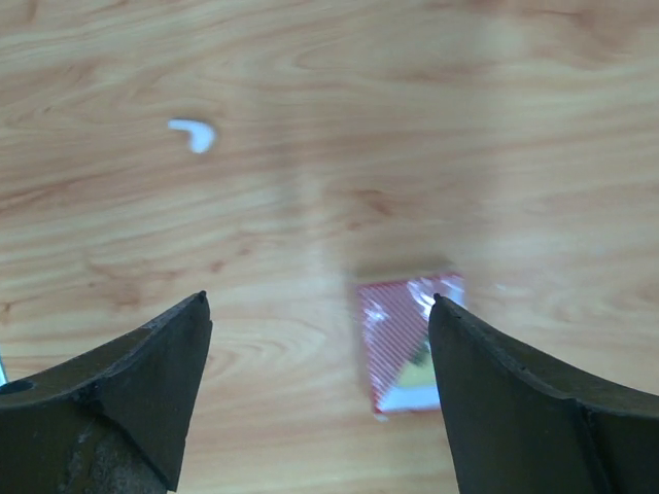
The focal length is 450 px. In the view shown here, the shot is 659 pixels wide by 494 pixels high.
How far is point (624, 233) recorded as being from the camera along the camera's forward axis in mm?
278

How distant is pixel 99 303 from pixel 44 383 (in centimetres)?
26.1

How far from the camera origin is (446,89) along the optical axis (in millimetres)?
269

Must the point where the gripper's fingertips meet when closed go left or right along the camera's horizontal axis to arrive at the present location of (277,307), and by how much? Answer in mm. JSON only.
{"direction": "left", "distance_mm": 32}

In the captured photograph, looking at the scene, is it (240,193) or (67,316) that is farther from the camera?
(67,316)

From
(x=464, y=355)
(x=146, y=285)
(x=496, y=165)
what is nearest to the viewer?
(x=464, y=355)

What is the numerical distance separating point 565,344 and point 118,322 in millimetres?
306

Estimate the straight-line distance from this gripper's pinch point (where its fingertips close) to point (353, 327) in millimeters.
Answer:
158

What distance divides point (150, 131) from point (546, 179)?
25.1 cm

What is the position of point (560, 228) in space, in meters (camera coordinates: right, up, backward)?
(0.145, 0.011, -0.281)

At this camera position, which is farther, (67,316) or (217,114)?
(67,316)

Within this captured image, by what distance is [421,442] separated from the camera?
1.035 ft

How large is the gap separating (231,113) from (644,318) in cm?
29.6

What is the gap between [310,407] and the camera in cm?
31.5

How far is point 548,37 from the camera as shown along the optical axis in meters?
0.26

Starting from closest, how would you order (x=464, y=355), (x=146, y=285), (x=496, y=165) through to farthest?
(x=464, y=355) → (x=496, y=165) → (x=146, y=285)

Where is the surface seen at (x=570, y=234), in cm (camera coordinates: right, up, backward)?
(15.2, 0.8, -28.1)

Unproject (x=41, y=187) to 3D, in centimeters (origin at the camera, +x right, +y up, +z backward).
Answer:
(-19.4, 4.0, -29.6)

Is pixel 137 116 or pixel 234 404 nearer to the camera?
pixel 137 116

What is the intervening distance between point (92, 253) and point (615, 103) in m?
0.35

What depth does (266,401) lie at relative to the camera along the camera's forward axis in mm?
317

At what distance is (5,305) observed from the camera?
315 millimetres

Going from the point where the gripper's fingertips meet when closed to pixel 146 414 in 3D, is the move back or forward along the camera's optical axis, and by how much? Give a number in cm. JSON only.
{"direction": "back", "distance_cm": 5.6}

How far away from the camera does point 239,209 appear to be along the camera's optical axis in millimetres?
291

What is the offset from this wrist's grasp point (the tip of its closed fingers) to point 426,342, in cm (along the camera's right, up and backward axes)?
(6.4, -4.1, -13.0)

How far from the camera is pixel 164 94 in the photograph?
0.28 metres

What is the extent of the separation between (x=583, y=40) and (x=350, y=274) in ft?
0.64
